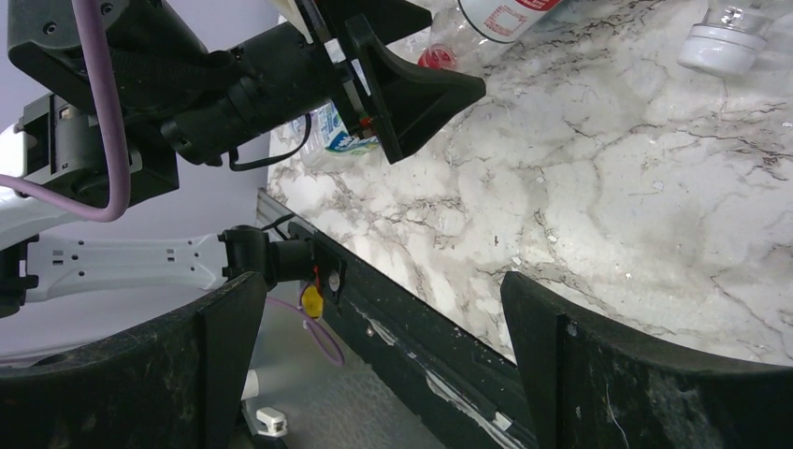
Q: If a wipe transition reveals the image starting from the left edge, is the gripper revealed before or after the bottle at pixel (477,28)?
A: before
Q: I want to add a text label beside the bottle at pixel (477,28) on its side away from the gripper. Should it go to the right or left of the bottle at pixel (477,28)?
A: right
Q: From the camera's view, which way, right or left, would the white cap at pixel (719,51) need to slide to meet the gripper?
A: left
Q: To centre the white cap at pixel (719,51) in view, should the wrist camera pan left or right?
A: right
